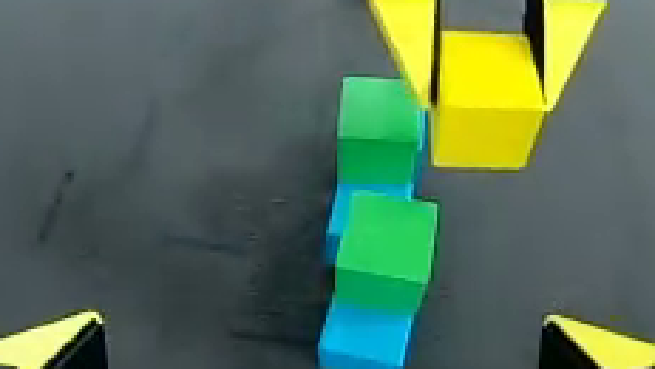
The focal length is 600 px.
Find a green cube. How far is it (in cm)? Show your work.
Location: (389, 237)
Edges: (378, 310), (394, 198)
Span in the image = sqrt((394 - 378)^2 + (310 - 198)^2) = 113 px
Real span: about 4.0 cm
Depth = focal length * real span / span in the image = 600 * 4.0 / 113 = 21.2 cm
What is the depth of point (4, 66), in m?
0.327
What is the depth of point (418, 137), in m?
0.218
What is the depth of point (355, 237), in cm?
19.4
